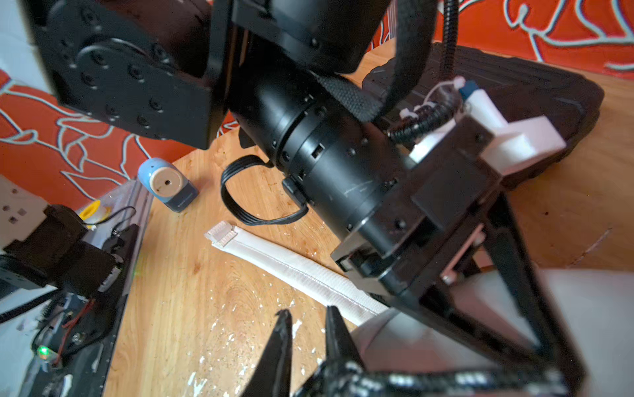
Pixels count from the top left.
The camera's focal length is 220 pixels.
The range from the camera to the spot at pixel x=239, y=43 is 10.5 cm.
From the lens, the spot at pixel x=219, y=322 is about 25.5 cm away.
Comparing the spot at pixel x=241, y=281 with the spot at pixel x=425, y=111, the object at greater depth is the spot at pixel x=241, y=281.
Along the camera's viewing axis, the spot at pixel x=432, y=207 is 8.1 cm out.
In the comparison between the spot at pixel x=279, y=97 and the spot at pixel x=52, y=150, the closer to the camera is the spot at pixel x=279, y=97.
